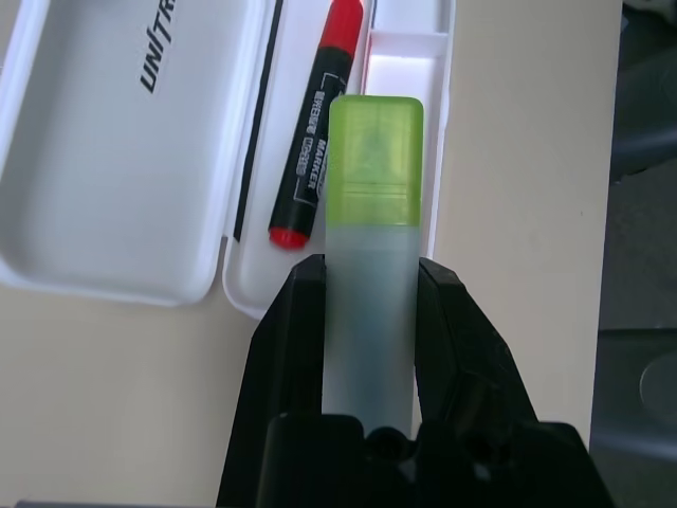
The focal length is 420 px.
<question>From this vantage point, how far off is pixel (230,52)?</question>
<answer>Roughly 18.8 centimeters from the viewpoint.</answer>
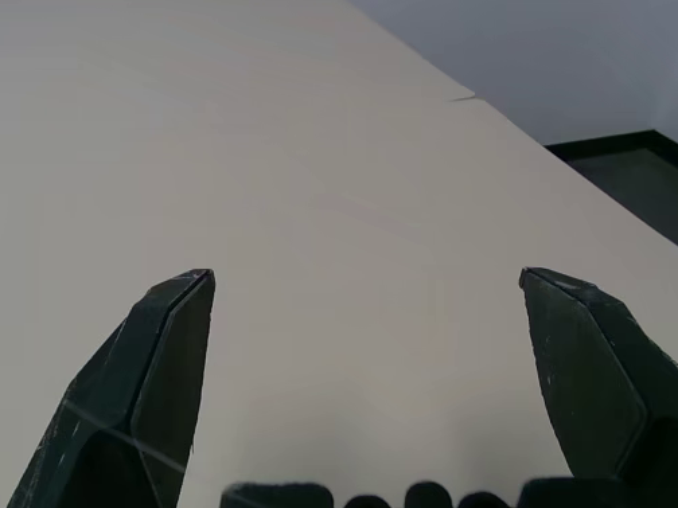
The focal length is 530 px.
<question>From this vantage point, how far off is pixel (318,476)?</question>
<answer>Roughly 18.7 centimeters from the viewpoint.</answer>
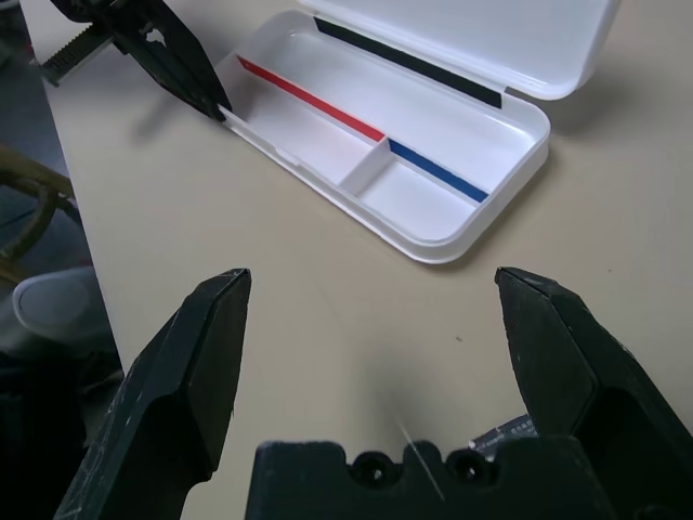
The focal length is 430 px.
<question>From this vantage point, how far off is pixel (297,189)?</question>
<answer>Roughly 22.8 centimeters from the viewpoint.</answer>
